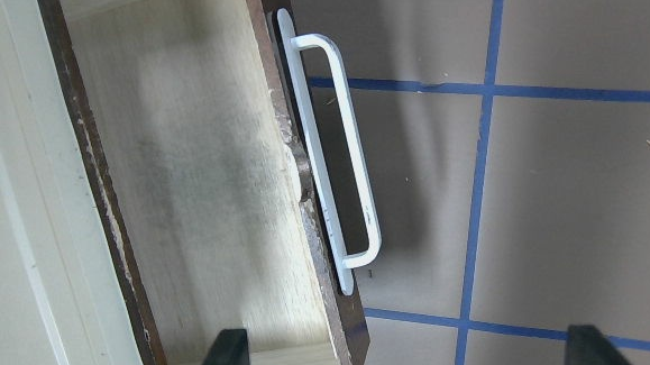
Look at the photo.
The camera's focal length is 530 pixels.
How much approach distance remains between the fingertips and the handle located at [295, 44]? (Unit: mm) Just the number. 220
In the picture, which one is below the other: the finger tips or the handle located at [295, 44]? the finger tips
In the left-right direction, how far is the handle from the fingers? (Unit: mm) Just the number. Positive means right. -65
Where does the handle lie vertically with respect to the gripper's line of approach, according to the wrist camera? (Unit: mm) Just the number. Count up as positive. +108
